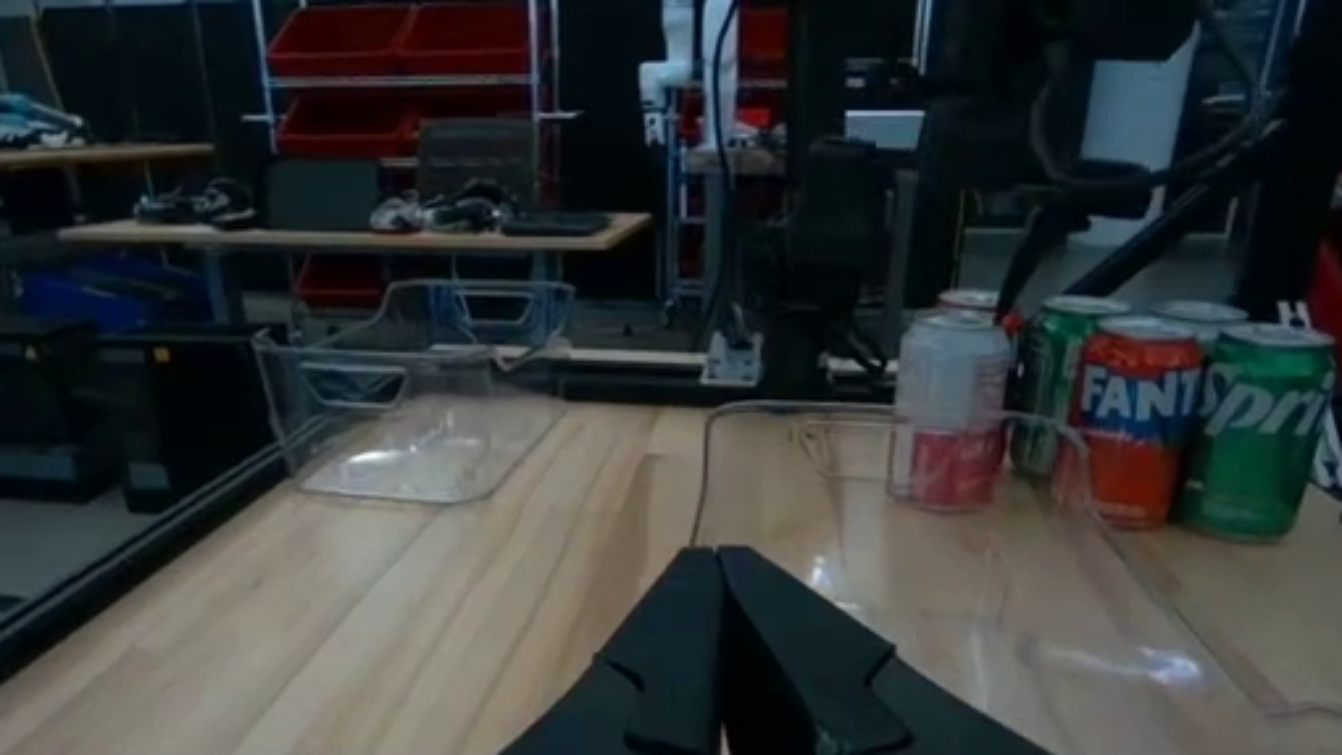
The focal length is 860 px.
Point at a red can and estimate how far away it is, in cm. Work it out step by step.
Location: (1140, 366)
Edges: (1107, 518), (1154, 318)
Size in the image = √((1154 − 1107)² + (518 − 318)²) = 205 px
True size ≈ 12.4 cm
Depth = focal length × true size / size in the image = 860 × 12.4 / 205 = 52.0 cm
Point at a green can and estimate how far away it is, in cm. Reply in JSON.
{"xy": [1269, 382], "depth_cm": 47.4}
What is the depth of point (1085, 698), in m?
0.378
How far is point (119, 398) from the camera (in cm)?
257.5
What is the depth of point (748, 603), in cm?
8.7
